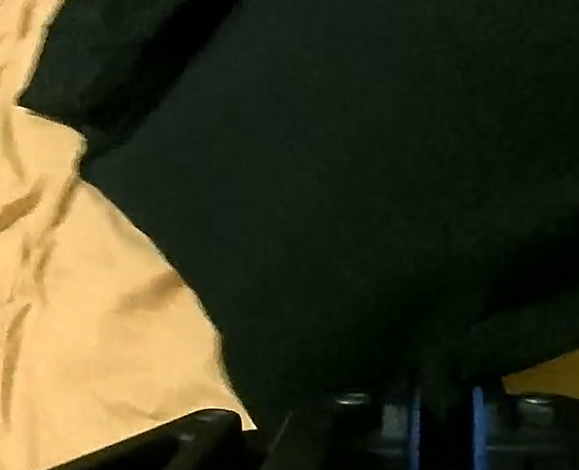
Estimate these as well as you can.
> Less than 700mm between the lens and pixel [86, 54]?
yes
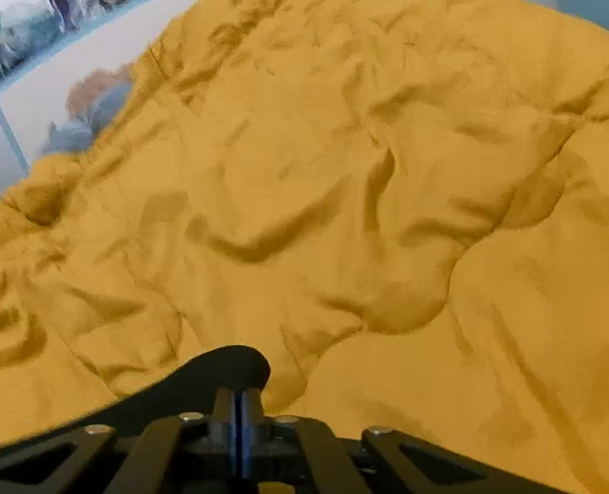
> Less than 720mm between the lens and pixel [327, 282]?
yes
